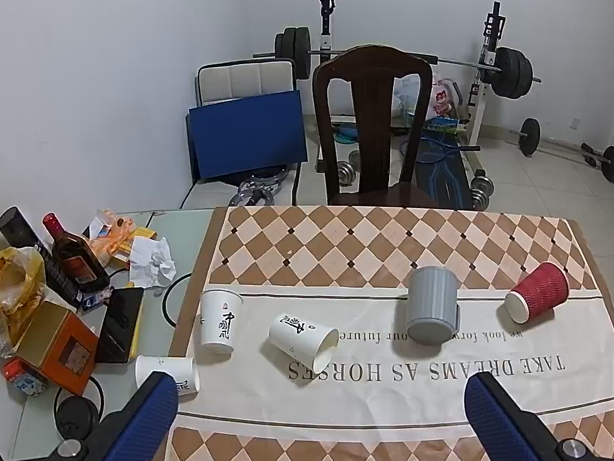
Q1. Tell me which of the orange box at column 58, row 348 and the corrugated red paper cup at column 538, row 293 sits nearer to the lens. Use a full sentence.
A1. Between the corrugated red paper cup at column 538, row 293 and the orange box at column 58, row 348, the nearer to the camera turns out to be the orange box.

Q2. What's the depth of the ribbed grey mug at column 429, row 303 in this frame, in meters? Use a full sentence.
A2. From the lens, the ribbed grey mug at column 429, row 303 is about 0.493 m away.

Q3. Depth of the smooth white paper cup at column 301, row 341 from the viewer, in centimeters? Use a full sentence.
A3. The range from the camera to the smooth white paper cup at column 301, row 341 is 47.7 cm.

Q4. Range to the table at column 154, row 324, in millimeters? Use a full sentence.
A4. The camera sees the table at column 154, row 324 at a depth of 567 mm.

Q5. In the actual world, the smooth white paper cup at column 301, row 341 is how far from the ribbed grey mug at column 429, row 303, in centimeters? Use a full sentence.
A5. The direct distance between the smooth white paper cup at column 301, row 341 and the ribbed grey mug at column 429, row 303 works out to 19.4 cm.

